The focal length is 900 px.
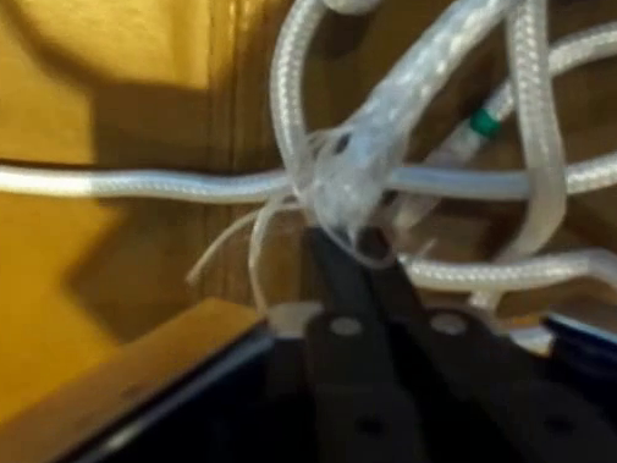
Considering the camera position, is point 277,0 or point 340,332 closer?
point 340,332

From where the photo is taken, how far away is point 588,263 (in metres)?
0.198

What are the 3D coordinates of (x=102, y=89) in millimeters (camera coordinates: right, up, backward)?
(-45, 31, -190)

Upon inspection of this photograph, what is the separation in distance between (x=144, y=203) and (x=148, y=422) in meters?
0.102

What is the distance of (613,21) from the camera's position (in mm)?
185

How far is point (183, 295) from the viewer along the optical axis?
211mm

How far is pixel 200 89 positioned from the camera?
0.623ft

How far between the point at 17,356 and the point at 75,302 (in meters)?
0.022

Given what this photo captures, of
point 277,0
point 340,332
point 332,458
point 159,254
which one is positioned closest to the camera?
point 332,458

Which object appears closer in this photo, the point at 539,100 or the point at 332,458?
the point at 332,458

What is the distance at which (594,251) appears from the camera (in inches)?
7.86

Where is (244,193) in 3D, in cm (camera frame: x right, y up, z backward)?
(-1.4, 0.8, -19.5)

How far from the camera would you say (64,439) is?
0.326 ft

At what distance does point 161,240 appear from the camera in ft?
0.670

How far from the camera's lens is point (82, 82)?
189 mm

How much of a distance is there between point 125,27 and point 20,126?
33 mm

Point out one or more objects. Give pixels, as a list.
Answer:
- white braided rope (351, 177)

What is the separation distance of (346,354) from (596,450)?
1.37 inches
